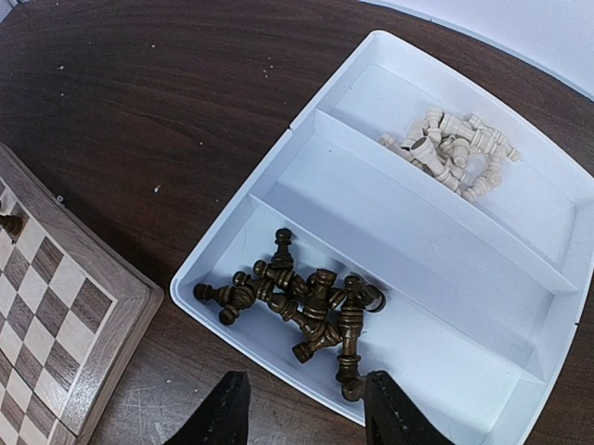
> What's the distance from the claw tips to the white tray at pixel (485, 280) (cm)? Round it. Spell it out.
Nineteen centimetres.
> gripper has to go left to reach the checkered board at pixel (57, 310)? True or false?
True.
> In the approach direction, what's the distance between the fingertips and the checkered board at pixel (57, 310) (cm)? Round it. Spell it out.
Eight centimetres.
